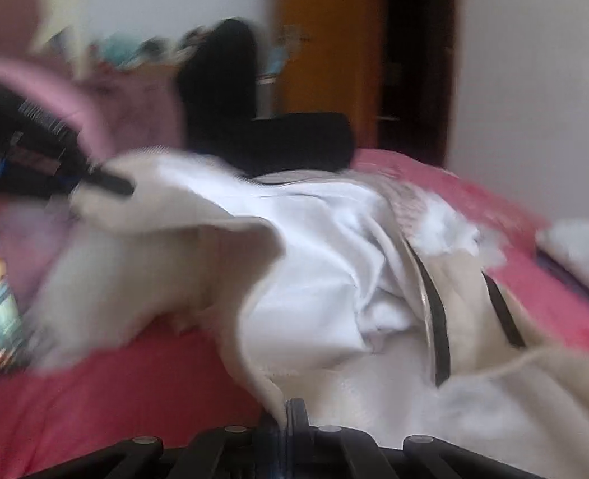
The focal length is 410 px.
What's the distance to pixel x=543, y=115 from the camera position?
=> 142.0 cm
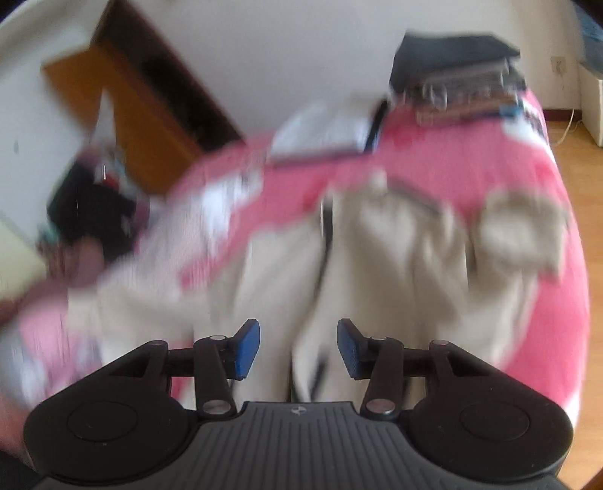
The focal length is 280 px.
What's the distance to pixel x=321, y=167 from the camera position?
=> 63.0 cm
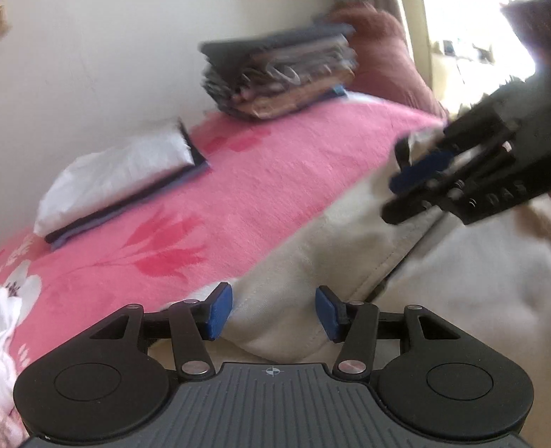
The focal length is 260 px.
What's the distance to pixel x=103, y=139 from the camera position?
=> 104.2 cm
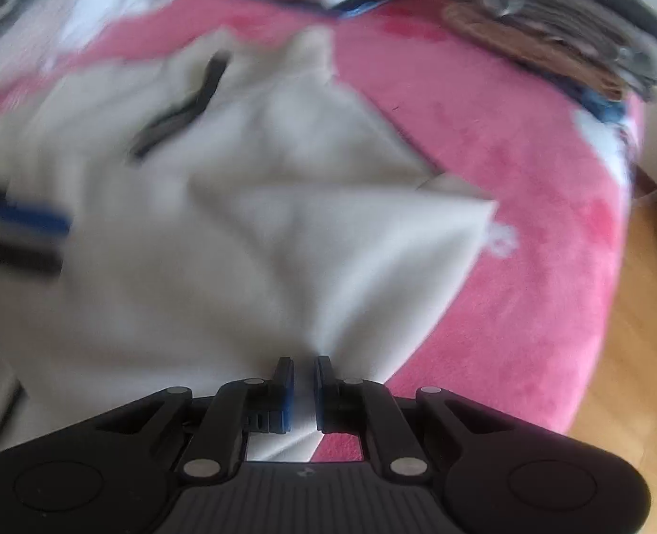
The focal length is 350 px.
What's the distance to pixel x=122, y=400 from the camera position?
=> 14.5 cm
